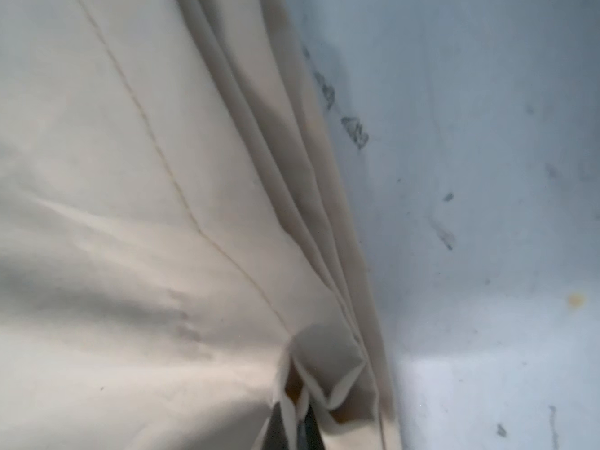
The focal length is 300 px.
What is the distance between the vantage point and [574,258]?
87mm

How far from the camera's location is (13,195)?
83mm

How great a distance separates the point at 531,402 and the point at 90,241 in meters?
0.14

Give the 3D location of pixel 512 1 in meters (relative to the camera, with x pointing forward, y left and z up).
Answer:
(0.075, -0.049, 0.049)

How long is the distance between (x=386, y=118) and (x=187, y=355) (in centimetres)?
9.0

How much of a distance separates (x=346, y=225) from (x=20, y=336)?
10.8 centimetres

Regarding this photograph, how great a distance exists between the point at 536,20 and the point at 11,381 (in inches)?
7.08

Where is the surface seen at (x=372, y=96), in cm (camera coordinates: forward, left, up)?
(8.3, -1.9, 3.1)

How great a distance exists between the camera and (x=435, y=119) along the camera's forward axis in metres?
0.08

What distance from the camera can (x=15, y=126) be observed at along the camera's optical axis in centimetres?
8.0

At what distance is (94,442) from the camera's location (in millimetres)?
100

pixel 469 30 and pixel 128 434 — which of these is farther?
pixel 128 434

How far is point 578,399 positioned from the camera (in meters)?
0.10

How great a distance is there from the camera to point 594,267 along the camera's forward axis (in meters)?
0.09

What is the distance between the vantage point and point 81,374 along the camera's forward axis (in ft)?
0.31

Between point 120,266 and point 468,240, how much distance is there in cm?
10.2

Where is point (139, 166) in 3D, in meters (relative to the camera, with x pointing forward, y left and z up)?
(0.080, 0.043, 0.014)

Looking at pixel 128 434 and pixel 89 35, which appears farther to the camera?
pixel 128 434

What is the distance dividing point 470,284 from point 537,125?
0.04m

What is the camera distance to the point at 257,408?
0.10 meters
